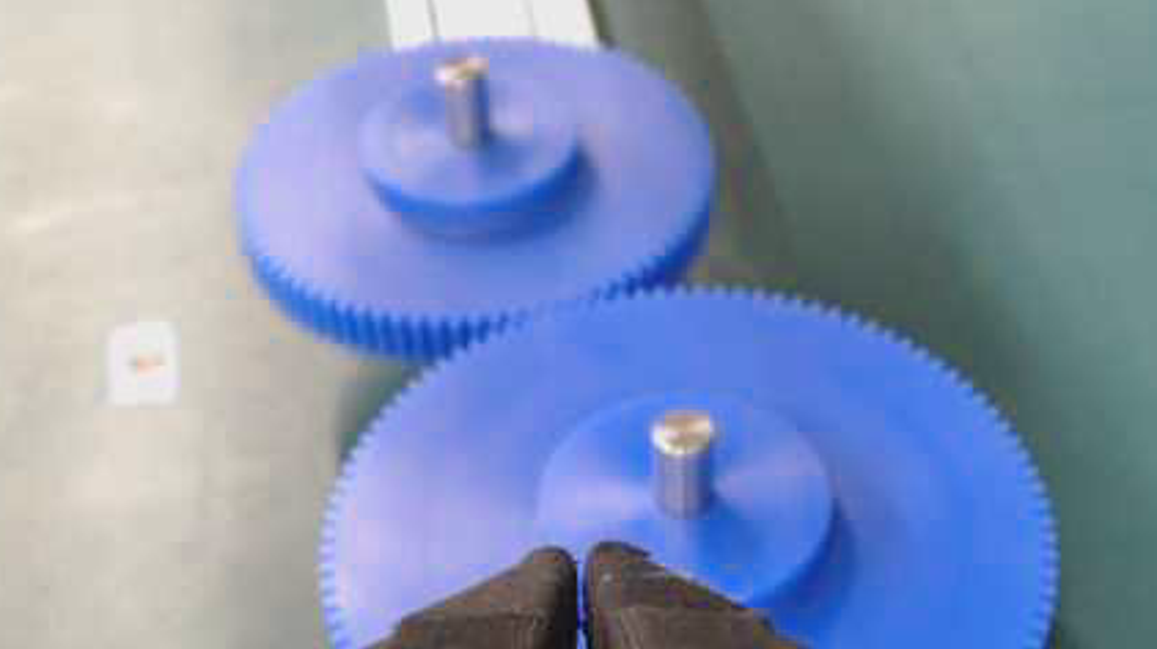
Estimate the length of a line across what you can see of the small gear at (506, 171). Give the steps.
Actual size ≈ 11.9 cm
Opposite edges: (249, 255), (694, 110)
Apparent size = sqrt((694 - 249)^2 + (255 - 110)^2) = 468 px
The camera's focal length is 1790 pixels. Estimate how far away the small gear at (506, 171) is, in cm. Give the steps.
Distance from the camera = focal length * actual size / apparent size = 1790 * 11.9 / 468 = 45.5 cm
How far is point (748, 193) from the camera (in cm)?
51.8
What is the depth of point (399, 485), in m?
0.374
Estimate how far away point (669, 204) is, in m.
0.434
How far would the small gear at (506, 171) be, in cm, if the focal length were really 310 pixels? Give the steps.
Distance from the camera = focal length * actual size / apparent size = 310 * 11.9 / 468 = 7.9 cm
